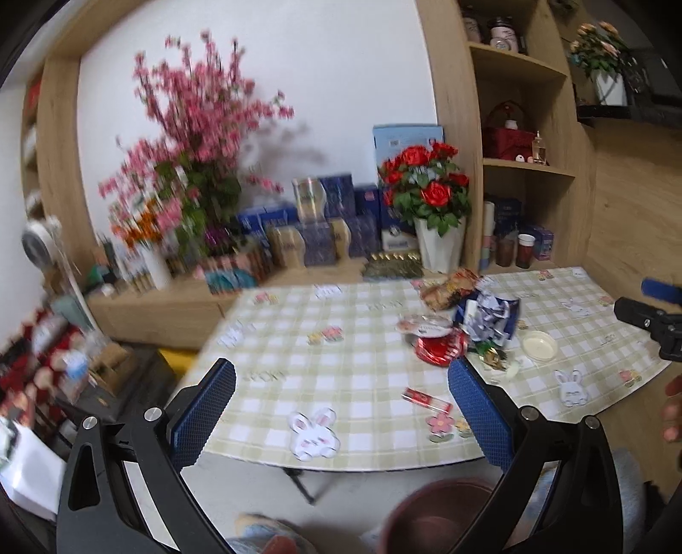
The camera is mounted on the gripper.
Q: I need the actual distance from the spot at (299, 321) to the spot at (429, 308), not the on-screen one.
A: About 32.8 cm, straight-line.
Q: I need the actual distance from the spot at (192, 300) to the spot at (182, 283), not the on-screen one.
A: About 22.1 cm, straight-line.
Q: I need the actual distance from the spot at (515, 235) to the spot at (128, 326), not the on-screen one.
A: About 195.0 cm, straight-line.
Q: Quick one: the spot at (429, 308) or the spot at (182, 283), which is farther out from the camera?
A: The spot at (182, 283) is farther.
